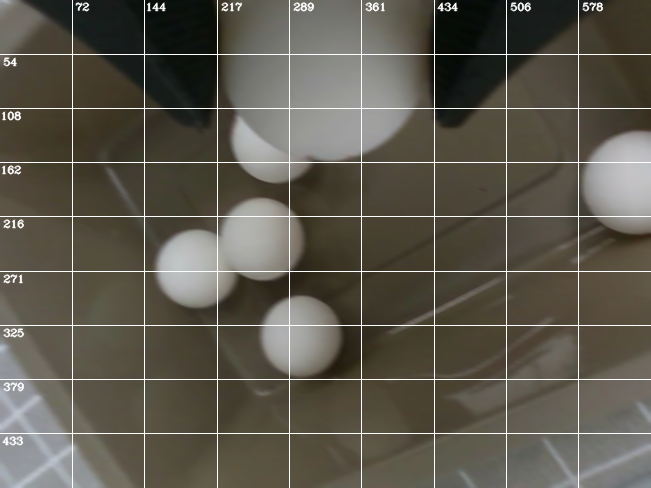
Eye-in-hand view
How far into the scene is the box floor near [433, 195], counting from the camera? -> Roughly 29.3 cm
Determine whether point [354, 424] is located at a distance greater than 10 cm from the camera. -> Yes
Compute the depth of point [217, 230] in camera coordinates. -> Roughly 33.8 cm
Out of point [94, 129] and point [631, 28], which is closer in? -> Point [631, 28]
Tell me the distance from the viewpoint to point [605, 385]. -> Roughly 19.2 cm
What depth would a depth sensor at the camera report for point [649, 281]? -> Roughly 22.1 cm
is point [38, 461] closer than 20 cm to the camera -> No
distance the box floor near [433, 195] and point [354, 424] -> Roughly 11.2 cm
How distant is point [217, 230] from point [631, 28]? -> Roughly 21.9 cm
